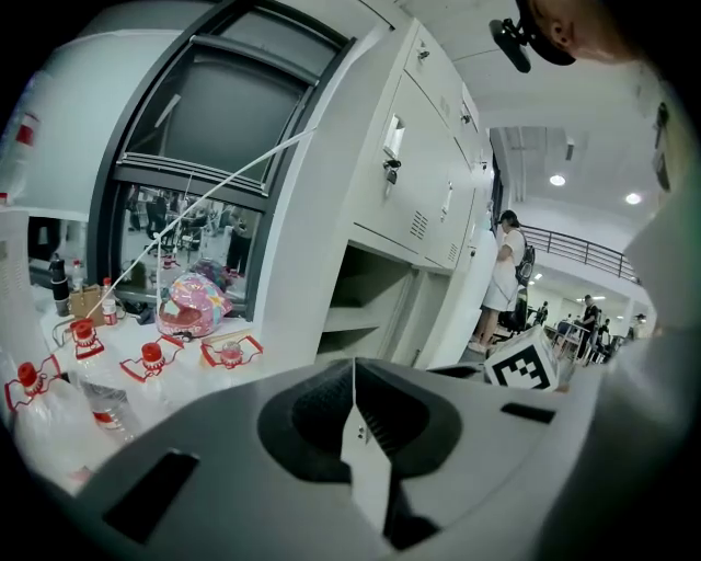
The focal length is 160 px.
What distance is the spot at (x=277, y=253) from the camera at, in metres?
I'd estimate 0.567 metres.
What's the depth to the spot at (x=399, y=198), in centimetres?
34.2 centimetres from the camera.
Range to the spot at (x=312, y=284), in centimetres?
Close to 31.8 centimetres.
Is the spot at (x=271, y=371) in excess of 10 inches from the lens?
yes
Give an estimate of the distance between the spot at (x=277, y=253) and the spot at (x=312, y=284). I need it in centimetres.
My estimate is 33.2 centimetres.
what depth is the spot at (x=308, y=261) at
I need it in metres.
Maybe 0.349 metres.
